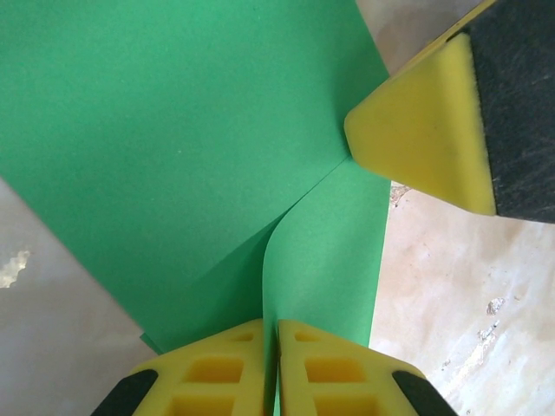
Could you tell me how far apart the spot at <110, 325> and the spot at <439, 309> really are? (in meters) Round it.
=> 0.11 meters.
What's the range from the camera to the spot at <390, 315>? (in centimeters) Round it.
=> 11 centimeters.
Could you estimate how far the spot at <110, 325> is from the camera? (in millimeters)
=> 77 millimeters.
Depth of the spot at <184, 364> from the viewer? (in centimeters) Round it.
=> 7 centimeters.
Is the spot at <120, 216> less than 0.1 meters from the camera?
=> Yes.
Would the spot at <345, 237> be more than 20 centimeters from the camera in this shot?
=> No.
